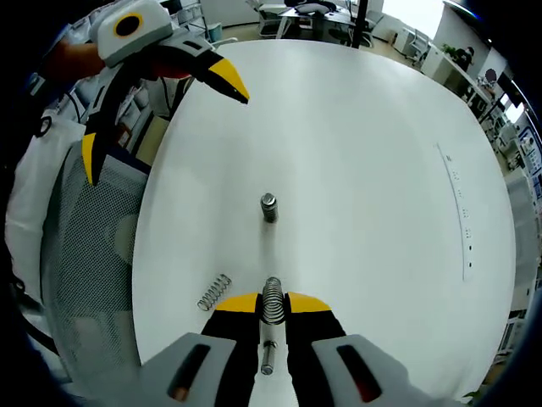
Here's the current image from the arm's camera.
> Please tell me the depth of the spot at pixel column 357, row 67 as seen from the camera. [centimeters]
32.8cm
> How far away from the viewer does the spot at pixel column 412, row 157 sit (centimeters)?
23.5cm
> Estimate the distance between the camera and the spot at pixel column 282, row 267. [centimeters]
19.5cm
